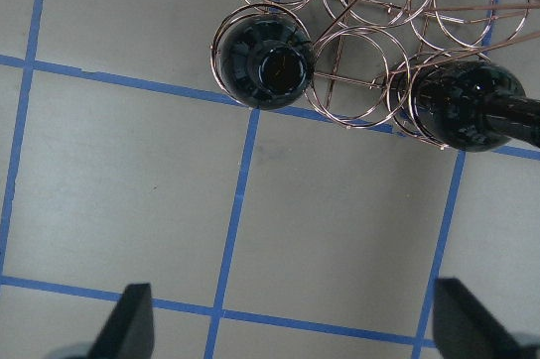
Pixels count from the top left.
Along the tool's up/down axis, how far is the bottle seen at <267, 59> from the gripper's pointing line?
3.3 in up
find the forward offset of the bottle seen at <267, 59> from the fingertips along the approach axis
3.5 in
What's the left-right separation from the fingertips to the bottle seen at <267, 59>?
0.2 in to the left
